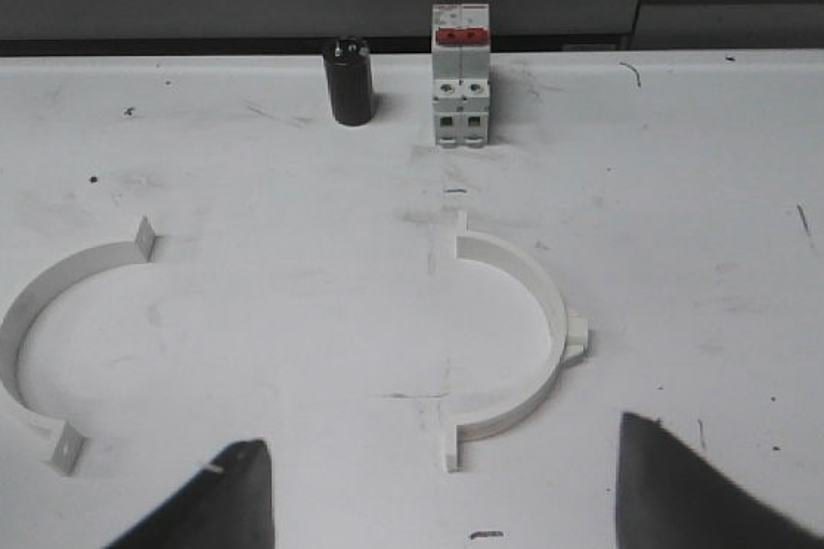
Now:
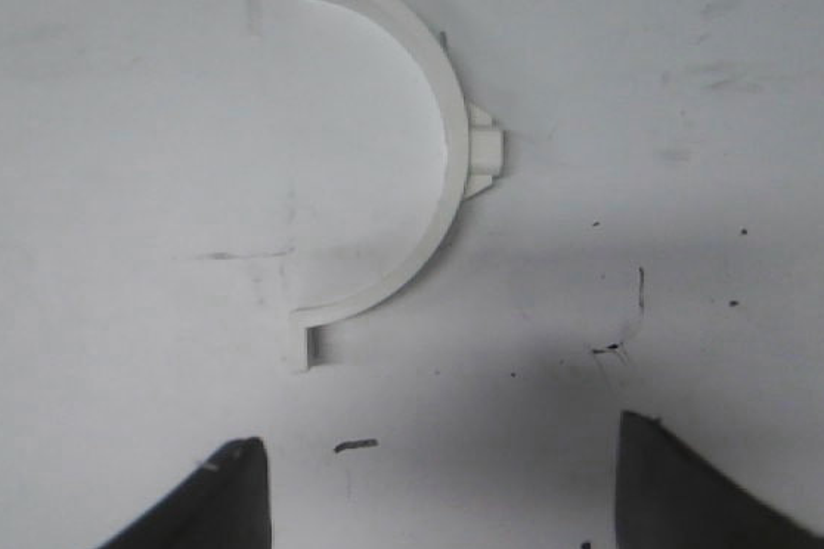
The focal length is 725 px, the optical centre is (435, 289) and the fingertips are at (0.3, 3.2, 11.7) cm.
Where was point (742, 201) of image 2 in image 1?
[766, 379]
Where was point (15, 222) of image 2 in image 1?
[271, 370]
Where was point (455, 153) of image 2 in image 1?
[556, 339]
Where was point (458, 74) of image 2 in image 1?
[559, 290]
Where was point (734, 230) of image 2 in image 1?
[766, 398]
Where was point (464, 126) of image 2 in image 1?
[563, 316]
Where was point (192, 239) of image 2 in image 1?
[381, 385]
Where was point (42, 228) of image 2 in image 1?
[287, 374]
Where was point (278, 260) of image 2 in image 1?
[436, 400]
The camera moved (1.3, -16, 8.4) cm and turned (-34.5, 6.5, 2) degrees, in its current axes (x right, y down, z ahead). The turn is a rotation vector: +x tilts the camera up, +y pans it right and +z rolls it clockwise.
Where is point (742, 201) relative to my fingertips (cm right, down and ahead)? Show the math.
Same point in image 1: (766, 379)
Lens distortion: small
Without the rotation = (766, 379) rotated by (34.5, -6.5, -2) degrees = (697, -93)
Parallax in y = -93 - 201 = -294 px
Pixels from centre = -93 - 289 = -382 px
Depth = (focal length * move down - pixels from centre * move ahead) / parallax = (725 * (-16) - (-382) * 8.4) / (-294) = (-11600 - (-3208.8)) / (-294) = -8391.2 / (-294) = 28.5 cm
Right of the camera ≈ 11.9 cm
Down from the camera ≈ -3.4 cm
Offset = (right, down, depth) - fingertips = (11.9, -3.4, 28.5) - (0.3, 3.2, 11.7) = (11.6, -6.6, 16.8) cm
Between the fingers? no
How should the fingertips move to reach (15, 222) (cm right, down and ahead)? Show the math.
Same point in image 1: (271, 370)
Lens distortion: small
Without the rotation = (271, 370) rotated by (34.5, -6.5, -2) degrees = (147, -96)
Parallax in y = -96 - 222 = -318 px
Pixels from centre = -96 - 289 = -385 px
Depth = (focal length * move down - pixels from centre * move ahead) / parallax = (725 * (-16) - (-385) * 8.4) / (-318) = (-11600 - (-3234)) / (-318) = -8366 / (-318) = 26.3 cm
Right of the camera = (x - centre x) * depth / focal length = (15 - 435) * 26.3 / 725 = -15.2 cm
Down from the camera = (y - centre y) * depth / focal length = (222 - 289) * 26.3 / 725 = -2.4 cm
Offset = (right, down, depth) - fingertips = (-15.2, -2.4, 26.3) - (0.3, 3.2, 11.7) = (-15.5, -5.6, 14.6) cm
Between the fingers? no
